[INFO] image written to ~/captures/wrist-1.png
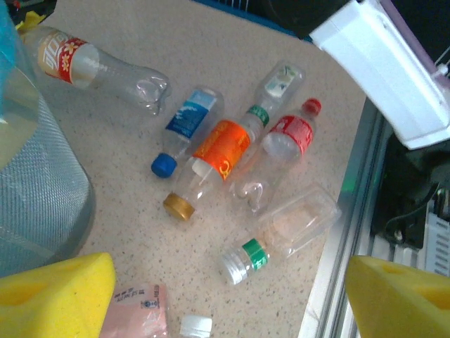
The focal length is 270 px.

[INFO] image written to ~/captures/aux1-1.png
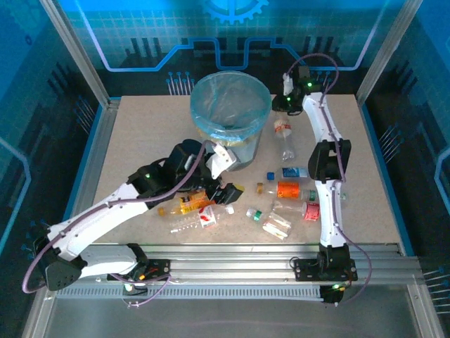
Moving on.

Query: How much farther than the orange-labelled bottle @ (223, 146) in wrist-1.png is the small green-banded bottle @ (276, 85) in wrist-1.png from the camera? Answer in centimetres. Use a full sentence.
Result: With the orange-labelled bottle @ (223, 146) in wrist-1.png set to zero depth, the small green-banded bottle @ (276, 85) in wrist-1.png sits at 6.7 cm.
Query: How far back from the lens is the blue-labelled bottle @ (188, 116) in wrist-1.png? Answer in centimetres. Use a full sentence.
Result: The distance between the lens and the blue-labelled bottle @ (188, 116) in wrist-1.png is 39.5 cm.
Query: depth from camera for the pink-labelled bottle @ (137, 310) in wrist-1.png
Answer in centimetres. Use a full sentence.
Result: The camera sees the pink-labelled bottle @ (137, 310) in wrist-1.png at a depth of 26.2 cm.
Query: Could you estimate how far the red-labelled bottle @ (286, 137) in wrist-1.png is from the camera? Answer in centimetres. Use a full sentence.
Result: The depth of the red-labelled bottle @ (286, 137) in wrist-1.png is 38.9 cm.
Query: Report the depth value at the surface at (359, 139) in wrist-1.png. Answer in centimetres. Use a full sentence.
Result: The photo places the surface at (359, 139) in wrist-1.png at a depth of 48.0 cm.
